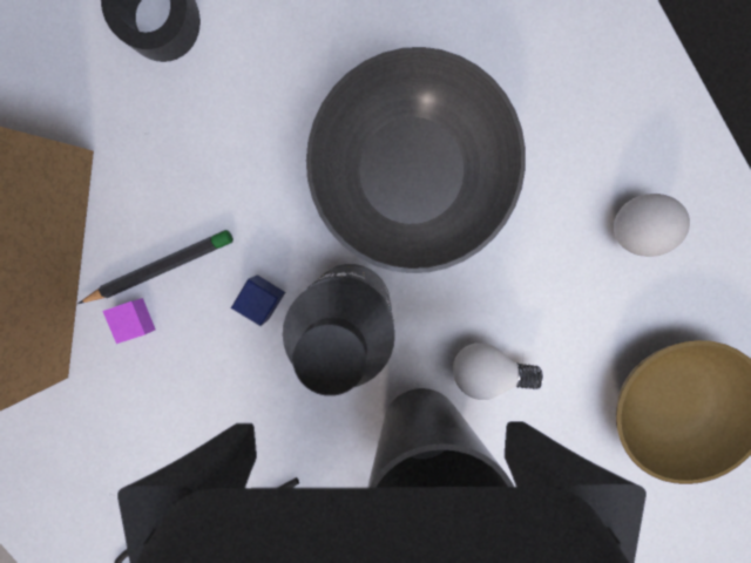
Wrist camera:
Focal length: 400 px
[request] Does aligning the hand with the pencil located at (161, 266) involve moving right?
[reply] No
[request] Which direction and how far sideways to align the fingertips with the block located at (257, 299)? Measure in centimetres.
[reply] Left: 8 centimetres
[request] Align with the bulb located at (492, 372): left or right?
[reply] Right
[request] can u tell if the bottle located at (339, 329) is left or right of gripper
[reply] Left
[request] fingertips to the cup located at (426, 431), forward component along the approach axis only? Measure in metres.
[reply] 0.05 metres
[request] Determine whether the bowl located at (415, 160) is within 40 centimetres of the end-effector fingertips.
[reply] Yes
